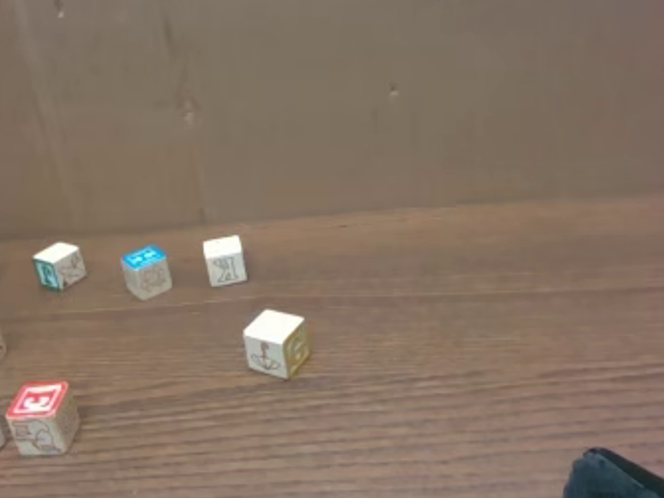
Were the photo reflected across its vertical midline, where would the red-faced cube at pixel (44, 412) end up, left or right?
right

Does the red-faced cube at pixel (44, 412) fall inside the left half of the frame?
yes

